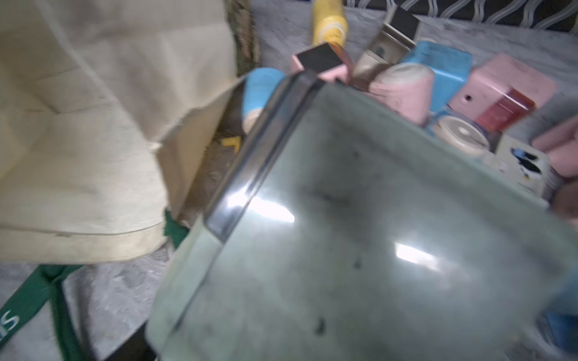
Input: which one closer to camera, the point at (138, 78) or the point at (133, 186)?
Output: The point at (138, 78)
Input: Of the point at (214, 74) and the point at (405, 41), which one is farther from the camera?
Output: The point at (405, 41)
Input: I'd like the distance from the camera to the point at (445, 223).
Output: Roughly 2.0 inches
Input: Estimate the distance from the camera to the point at (108, 56).
Output: Roughly 4.5 inches
Input: Report the depth value at the point at (128, 289).
Output: Roughly 8.8 inches
Input: Say how far the point at (108, 56) is from the point at (445, 223).
Output: Roughly 6.8 inches
